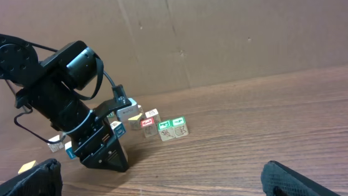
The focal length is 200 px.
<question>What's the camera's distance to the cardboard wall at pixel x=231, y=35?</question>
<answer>0.552 metres.</answer>
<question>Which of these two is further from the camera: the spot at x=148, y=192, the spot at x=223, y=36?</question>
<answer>The spot at x=223, y=36.</answer>
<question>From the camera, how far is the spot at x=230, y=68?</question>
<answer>0.595 metres.</answer>
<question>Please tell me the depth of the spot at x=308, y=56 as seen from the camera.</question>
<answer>0.529 metres.</answer>
